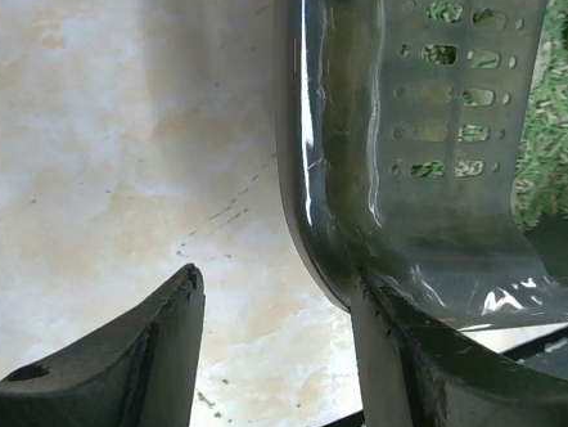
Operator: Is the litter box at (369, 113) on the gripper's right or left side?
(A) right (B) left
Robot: A
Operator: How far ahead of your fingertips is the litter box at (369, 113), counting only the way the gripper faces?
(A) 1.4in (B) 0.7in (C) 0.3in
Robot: B
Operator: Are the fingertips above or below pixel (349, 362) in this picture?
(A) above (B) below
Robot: A
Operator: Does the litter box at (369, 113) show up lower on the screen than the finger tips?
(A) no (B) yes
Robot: A
